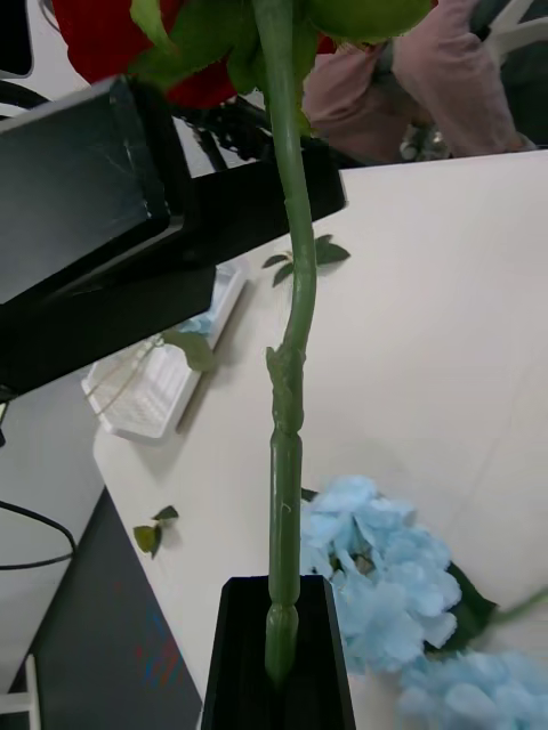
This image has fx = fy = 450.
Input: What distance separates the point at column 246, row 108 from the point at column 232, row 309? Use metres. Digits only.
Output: 0.640
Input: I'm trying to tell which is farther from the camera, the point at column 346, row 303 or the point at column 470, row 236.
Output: point at column 346, row 303
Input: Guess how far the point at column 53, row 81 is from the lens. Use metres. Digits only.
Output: 1.810
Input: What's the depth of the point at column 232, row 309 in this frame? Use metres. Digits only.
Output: 0.801
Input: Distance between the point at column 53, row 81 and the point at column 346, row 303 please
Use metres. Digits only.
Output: 1.904
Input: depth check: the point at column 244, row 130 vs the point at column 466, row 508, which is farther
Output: point at column 244, row 130
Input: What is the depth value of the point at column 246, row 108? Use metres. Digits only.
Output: 1.127
